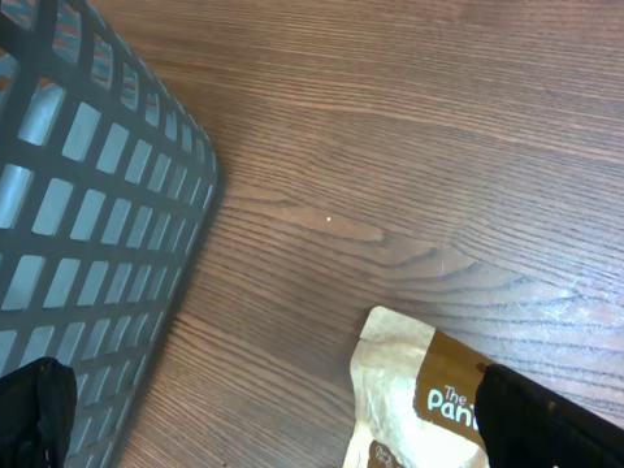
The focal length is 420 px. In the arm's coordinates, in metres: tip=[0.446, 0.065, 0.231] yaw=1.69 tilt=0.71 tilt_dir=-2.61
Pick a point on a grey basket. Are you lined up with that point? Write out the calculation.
Grey basket: pixel (40, 177)
Spot straight below the gripper: (366, 336)
Offset right in the image ≈ -0.113 m
Offset up in the image ≈ 0.070 m
Image right, in the arm's axes = (cos(yaw), sin(yaw)) = (cos(1.69), sin(1.69)) = (-0.119, 0.993)
Image up, in the arm's axes = (-sin(yaw), cos(yaw)) = (-0.993, -0.119)
Move = offset right · image right + offset up · image up = -0.113 · (-0.119, 0.993) + 0.070 · (-0.993, -0.119) = (-0.056, -0.121) m
Target = tip + move = (0.446, 0.065) + (-0.056, -0.121) = (0.390, -0.056) m
Distance to move = √((-0.056)² + (-0.121)²) = 0.133 m
Lined up (within 0.02 m)? 0.133 ≥ 0.02, so no
